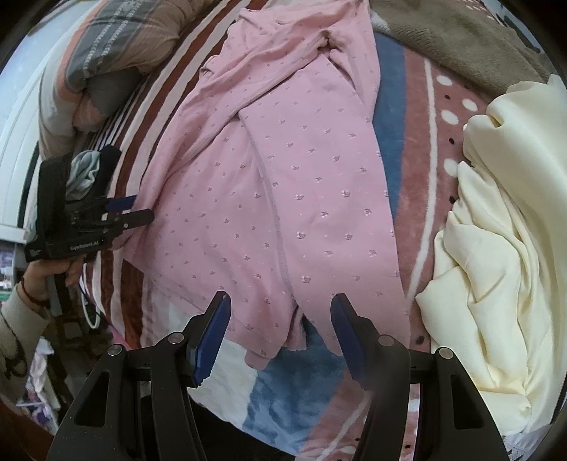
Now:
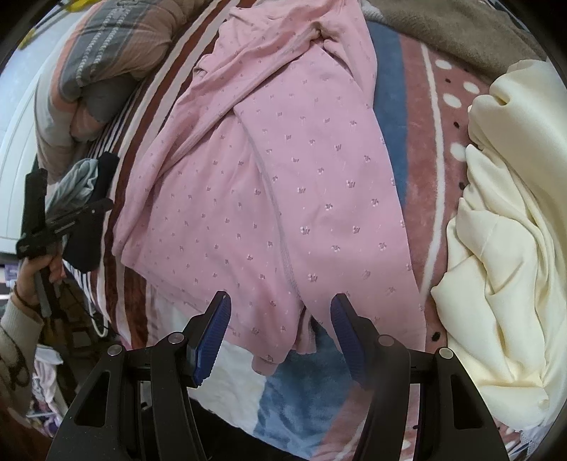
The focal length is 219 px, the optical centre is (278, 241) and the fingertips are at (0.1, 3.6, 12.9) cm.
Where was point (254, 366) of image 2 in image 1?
[247, 360]
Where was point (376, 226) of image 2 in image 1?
[368, 234]
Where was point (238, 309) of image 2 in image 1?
[234, 305]
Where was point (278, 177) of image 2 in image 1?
[278, 183]
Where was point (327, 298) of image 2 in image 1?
[321, 298]
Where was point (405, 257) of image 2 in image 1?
[393, 265]
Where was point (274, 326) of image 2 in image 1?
[268, 323]
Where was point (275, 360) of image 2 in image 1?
[268, 355]
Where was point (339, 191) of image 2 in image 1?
[334, 200]
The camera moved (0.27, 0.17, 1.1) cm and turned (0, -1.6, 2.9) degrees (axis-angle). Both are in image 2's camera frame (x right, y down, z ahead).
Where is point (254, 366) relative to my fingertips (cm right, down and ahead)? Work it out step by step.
Match in image 1: (247, 360)
Lens distortion: too large to triangulate
Estimated depth: about 17.1 cm
Right of the camera: about -2.1 cm
Down from the camera: about 11.1 cm
From the fingertips = (right, down, depth) - fingertips = (-2.1, 11.1, 17.1) - (0.1, 3.6, 12.9) = (-2.2, 7.5, 4.2) cm
Is that point where the fingertips would close? no
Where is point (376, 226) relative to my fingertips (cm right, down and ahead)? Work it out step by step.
Match in image 1: (368, 234)
Lens distortion: small
Corrected for the turn = (368, 234) rotated by (0, 1.6, -2.9) degrees = (375, 229)
Disparity in y = 229 - 226 = 3 px, too small to triangulate
Estimated depth: about 14.0 cm
Right of the camera: about 6.8 cm
Down from the camera: about -1.1 cm
From the fingertips = (right, down, depth) - fingertips = (6.8, -1.1, 14.0) - (0.1, 3.6, 12.9) = (6.7, -4.7, 1.1) cm
Is that point where the fingertips would close? no
